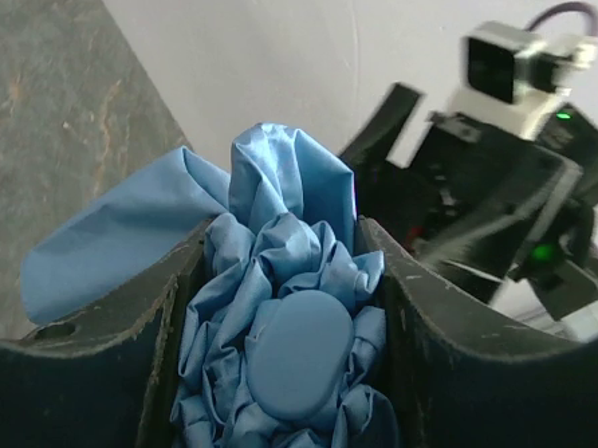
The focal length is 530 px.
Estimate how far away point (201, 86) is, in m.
0.72
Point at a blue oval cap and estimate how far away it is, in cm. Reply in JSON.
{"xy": [305, 342], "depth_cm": 9.1}
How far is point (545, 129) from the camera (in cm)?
37.4
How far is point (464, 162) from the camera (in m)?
0.32
